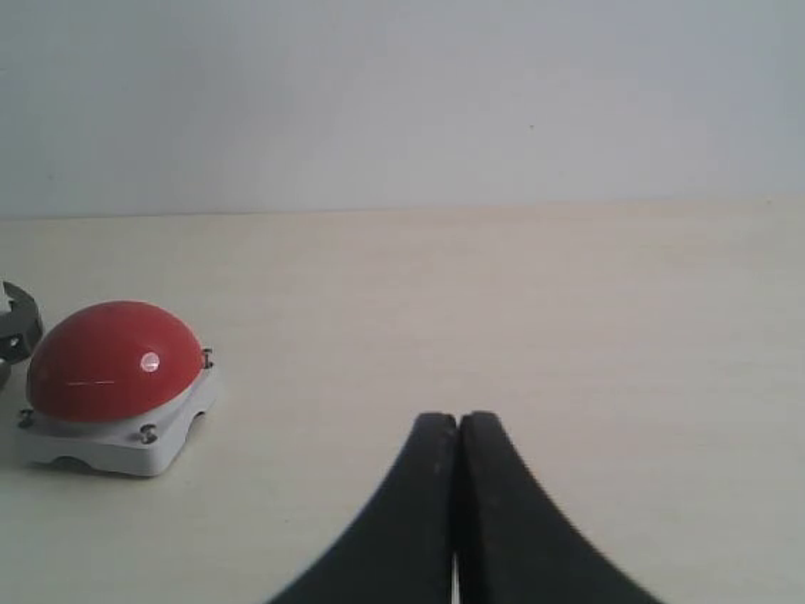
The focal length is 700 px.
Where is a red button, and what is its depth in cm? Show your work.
Pixel: (111, 361)
Edge pixels: (28, 375), (214, 399)
Apparent size = sqrt((214 - 28)**2 + (399 - 375)**2) = 188 px
True size ~ 10.4 cm
Distance from the camera = focal length * true size / apparent size = 700 * 10.4 / 188 = 38.7 cm
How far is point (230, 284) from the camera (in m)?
0.594
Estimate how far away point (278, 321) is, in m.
0.539
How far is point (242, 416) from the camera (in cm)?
44.4
